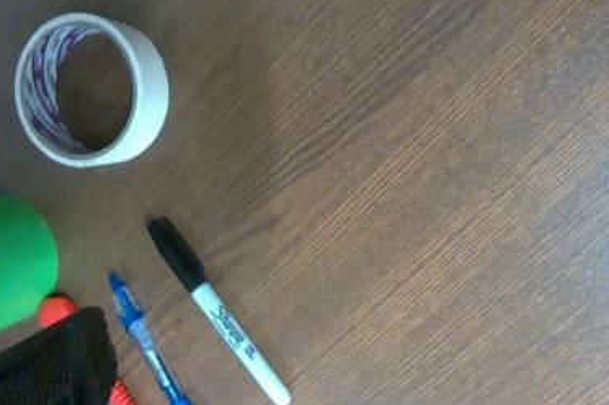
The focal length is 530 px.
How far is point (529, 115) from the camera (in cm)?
27.8
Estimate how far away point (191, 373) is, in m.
0.331
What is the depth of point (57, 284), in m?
0.350
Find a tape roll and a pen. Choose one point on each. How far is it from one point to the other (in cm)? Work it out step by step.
Tape roll: pixel (49, 46), depth ≈ 32.5 cm
Pen: pixel (183, 262), depth ≈ 32.1 cm
Difference in the image plane ≈ 15.7 cm
Depth difference = 32.5 − 32.1 = 0.4 cm
Total distance = √(difference in the image plane² + depth difference²) = √(15.7² + 0.4²) = 15.7 cm
